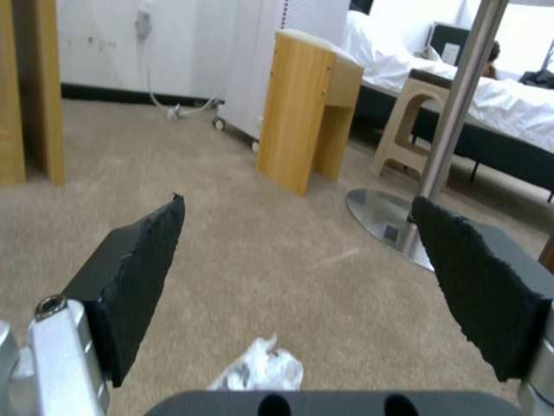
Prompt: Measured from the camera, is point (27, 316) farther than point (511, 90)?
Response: no

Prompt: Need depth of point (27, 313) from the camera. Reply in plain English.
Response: Point (27, 313) sits 415 mm from the camera.

